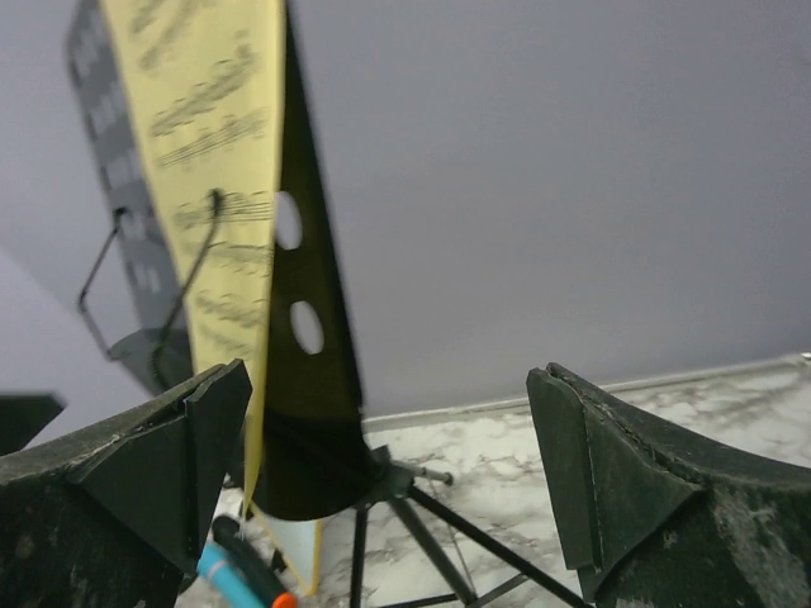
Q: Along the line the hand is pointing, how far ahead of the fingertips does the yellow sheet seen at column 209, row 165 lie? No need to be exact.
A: 11 centimetres
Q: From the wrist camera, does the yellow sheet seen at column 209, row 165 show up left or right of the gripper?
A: left
